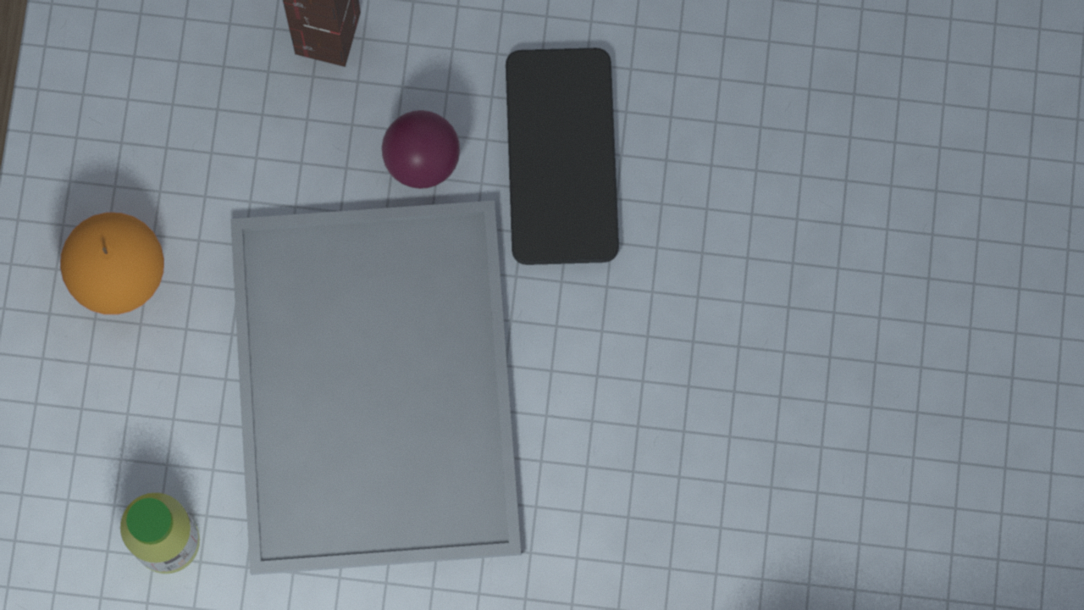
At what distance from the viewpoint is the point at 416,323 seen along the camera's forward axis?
6.695ft

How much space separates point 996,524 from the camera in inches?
79.52

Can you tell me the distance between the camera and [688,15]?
6.878 ft

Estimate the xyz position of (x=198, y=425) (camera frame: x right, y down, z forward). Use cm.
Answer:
(-24.5, 8.6, 202.5)

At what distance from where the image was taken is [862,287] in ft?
6.74

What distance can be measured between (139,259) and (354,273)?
159 mm

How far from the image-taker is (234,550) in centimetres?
200.7

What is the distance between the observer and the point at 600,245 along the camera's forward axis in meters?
2.05

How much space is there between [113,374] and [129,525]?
0.17 m

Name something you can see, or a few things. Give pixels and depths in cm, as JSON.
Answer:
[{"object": "ball", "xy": [420, 149], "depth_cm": 201.3}, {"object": "tray", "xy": [373, 388], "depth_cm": 203.0}]

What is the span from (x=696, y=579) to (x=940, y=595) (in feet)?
0.57

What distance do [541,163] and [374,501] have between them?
10.80 inches

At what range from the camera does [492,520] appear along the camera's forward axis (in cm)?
201.1

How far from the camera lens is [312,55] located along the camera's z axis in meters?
2.07

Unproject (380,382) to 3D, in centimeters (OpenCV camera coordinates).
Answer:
(-11.6, 5.6, 203.1)
